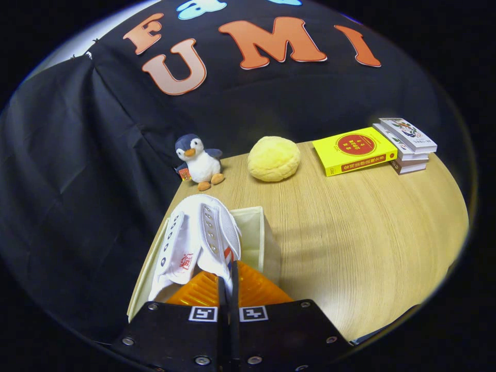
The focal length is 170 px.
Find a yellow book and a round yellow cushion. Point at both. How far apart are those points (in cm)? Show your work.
Yellow book: at (354, 150), depth ≈ 38.8 cm
Round yellow cushion: at (274, 158), depth ≈ 43.9 cm
Gap in the image plane ≈ 25.7 cm
Depth gap = 43.9 - 38.8 = 5.1 cm
Straight-line distance = √(gap in the image plane² + depth gap²) = √(25.7² + 5.1²) = 26.2 cm
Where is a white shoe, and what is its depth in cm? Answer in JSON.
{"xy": [197, 240], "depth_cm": 13.6}
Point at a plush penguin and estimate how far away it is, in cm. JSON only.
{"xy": [199, 161], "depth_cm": 56.8}
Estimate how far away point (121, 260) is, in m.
0.72
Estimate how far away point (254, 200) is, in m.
0.48
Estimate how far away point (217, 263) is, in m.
0.12
